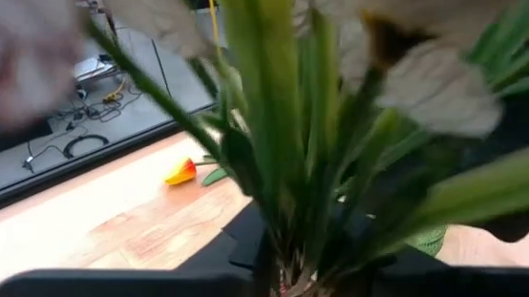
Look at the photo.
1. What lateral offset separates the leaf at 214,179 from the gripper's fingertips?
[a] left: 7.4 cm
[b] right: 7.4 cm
a
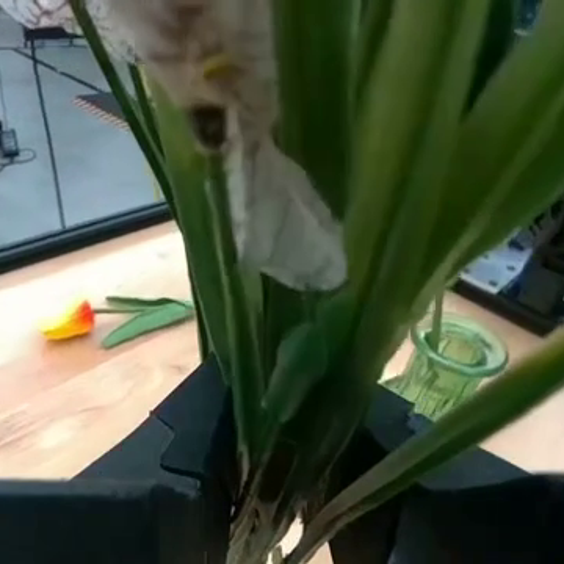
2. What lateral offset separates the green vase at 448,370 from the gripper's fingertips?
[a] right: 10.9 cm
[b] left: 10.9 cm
a
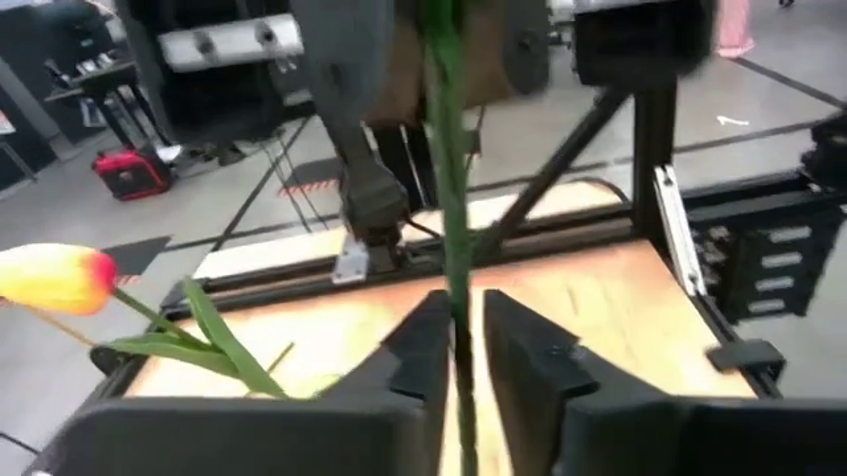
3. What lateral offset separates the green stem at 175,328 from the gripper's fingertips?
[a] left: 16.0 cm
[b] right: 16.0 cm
a
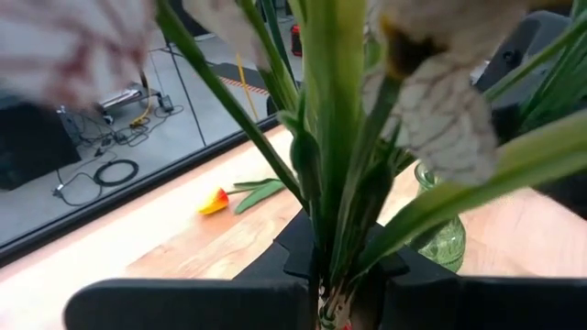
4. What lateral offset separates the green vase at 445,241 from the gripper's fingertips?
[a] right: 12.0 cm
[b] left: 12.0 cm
a
